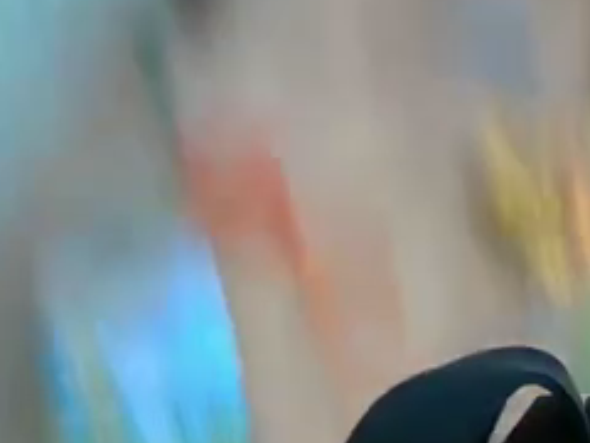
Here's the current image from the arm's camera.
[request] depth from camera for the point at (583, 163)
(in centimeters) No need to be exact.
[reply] 46
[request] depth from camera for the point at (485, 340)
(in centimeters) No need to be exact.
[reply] 39
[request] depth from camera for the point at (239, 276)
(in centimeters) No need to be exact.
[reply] 41
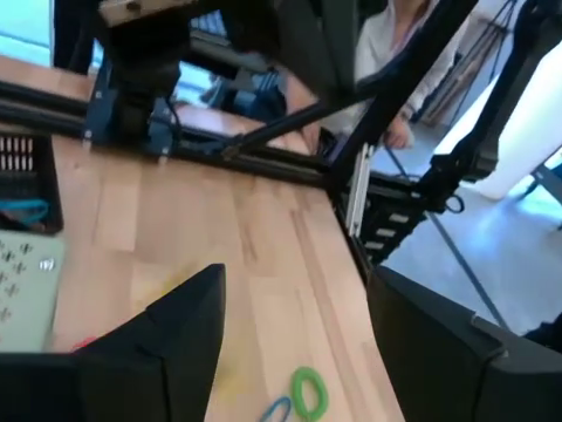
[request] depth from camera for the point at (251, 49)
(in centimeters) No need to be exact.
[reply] 17
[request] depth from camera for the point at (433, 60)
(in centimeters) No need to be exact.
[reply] 53
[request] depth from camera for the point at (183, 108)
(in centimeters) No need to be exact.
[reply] 68
